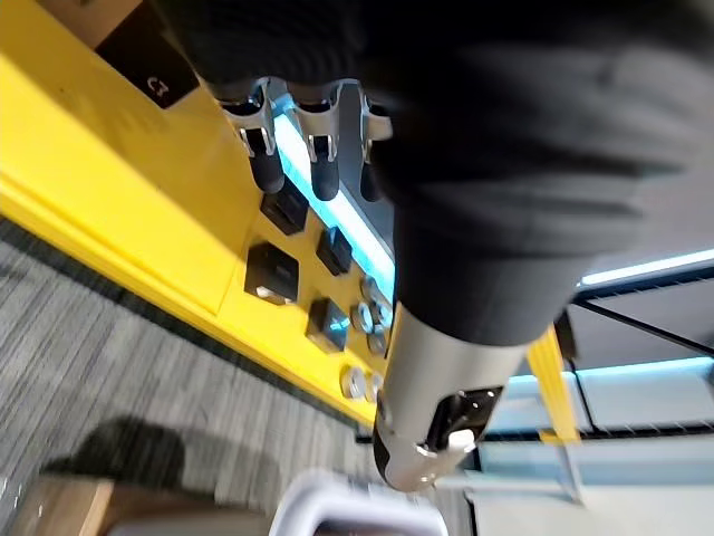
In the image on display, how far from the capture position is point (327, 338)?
72.1 cm

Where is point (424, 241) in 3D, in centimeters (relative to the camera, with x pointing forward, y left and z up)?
(6.7, -1.1, 0.7)

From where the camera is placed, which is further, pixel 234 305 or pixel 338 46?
pixel 234 305

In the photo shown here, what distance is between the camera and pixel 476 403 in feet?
0.30

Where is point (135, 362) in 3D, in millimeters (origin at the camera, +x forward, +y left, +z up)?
(588, 404, -149)

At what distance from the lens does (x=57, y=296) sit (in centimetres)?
50.8

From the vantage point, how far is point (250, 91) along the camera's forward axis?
112mm

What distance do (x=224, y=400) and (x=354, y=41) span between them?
2.628 feet

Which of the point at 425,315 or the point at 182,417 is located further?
the point at 182,417

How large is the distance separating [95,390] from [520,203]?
674mm

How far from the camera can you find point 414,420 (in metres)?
0.10

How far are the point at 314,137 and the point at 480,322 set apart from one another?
4.94 inches

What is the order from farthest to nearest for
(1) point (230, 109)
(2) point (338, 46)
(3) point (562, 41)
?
(1) point (230, 109) > (2) point (338, 46) > (3) point (562, 41)

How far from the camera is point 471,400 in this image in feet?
0.30

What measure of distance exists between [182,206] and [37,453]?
38.3 centimetres

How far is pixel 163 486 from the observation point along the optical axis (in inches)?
22.73

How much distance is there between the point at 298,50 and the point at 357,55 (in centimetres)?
1.7

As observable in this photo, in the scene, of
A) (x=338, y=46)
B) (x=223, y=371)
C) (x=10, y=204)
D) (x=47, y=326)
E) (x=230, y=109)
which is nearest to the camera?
(x=338, y=46)

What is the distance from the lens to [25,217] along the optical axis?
1.113 ft

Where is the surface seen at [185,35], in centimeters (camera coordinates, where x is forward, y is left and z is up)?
(7.7, 4.1, 5.5)

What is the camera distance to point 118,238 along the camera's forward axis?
16.01 inches

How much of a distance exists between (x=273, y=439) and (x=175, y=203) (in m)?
0.61

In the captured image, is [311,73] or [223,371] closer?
[311,73]
